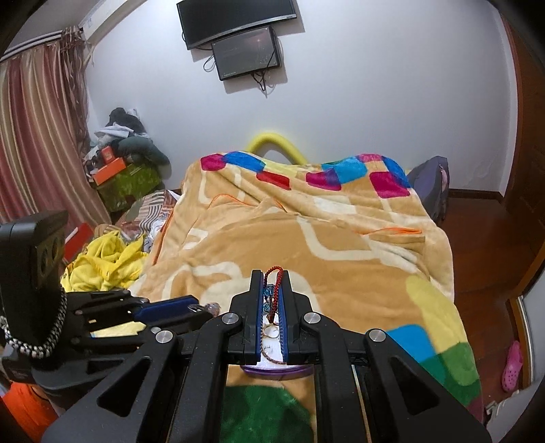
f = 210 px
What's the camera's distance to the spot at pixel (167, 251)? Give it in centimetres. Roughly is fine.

Estimated at 55 centimetres.

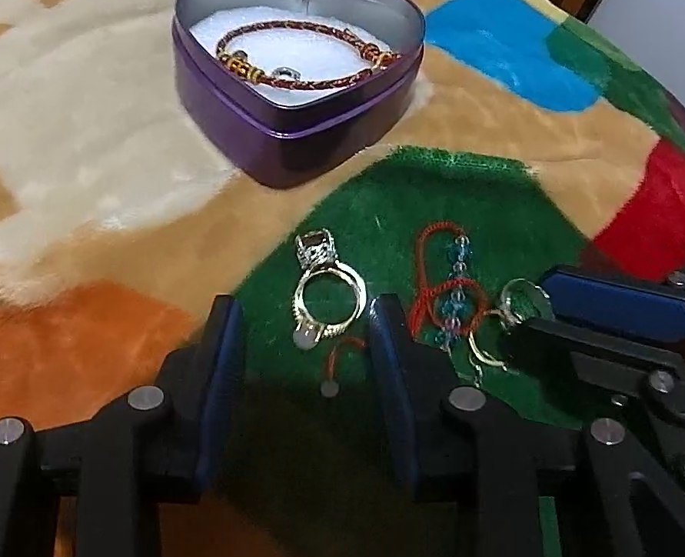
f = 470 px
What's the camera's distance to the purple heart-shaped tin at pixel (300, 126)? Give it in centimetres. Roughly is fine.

Estimated at 14 centimetres.

